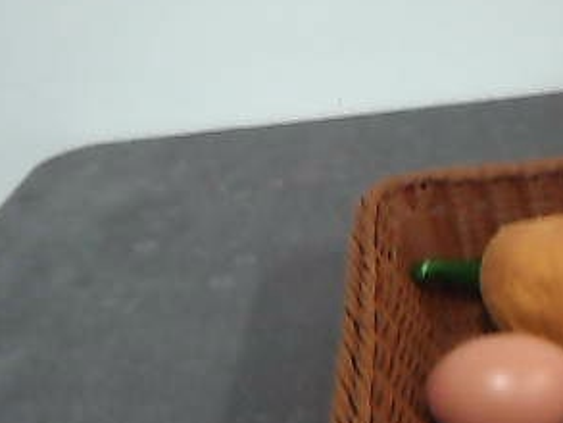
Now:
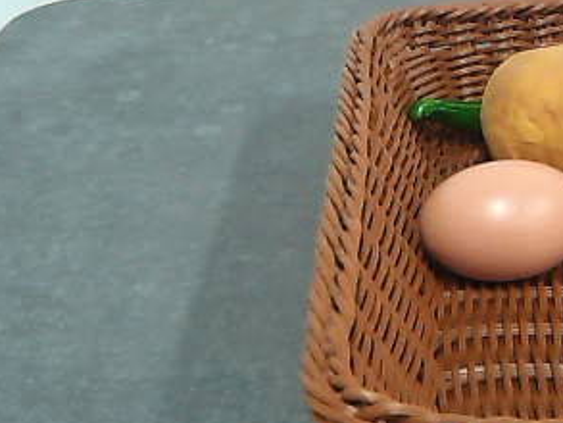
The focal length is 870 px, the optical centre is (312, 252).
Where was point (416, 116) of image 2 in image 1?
[418, 277]
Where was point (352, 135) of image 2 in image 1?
[359, 310]
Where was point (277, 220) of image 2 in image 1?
[290, 378]
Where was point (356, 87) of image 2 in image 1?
[362, 258]
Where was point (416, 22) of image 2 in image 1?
[416, 186]
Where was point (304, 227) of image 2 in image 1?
[317, 386]
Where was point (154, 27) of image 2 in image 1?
[169, 174]
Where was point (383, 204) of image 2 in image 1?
[390, 377]
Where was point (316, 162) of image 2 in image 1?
[326, 316]
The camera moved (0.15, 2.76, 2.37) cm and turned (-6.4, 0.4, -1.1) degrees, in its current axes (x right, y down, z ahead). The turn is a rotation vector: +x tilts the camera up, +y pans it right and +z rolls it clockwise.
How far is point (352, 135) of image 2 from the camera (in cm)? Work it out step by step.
Same point in image 1: (359, 310)
Lens distortion: small
Without the rotation = (359, 310) rotated by (6.4, -0.4, 1.1) degrees = (353, 214)
Disparity in y = 214 − 135 = 79 px
Pixels from centre = 214 − 252 = -38 px
Depth = (focal length × move down − pixels from centre × move ahead) / disparity = (870 × 2.76 − (-38) × 2.37) / 79 = (2401.2 − (-90.06)) / 79 = 2491.26 / 79 = 31.5 cm
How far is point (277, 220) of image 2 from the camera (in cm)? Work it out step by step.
Same point in image 1: (290, 378)
Lens distortion: small
Without the rotation = (290, 378) rotated by (6.4, -0.4, 1.1) degrees = (283, 279)
Disparity in y = 279 − 220 = 59 px
Pixels from centre = 279 − 252 = 27 px
Depth = (focal length × move down − pixels from centre × move ahead) / disparity = (870 × 2.76 − 27 × 2.37) / 59 = (2401.2 − 63.99) / 59 = 2337.21 / 59 = 39.6 cm
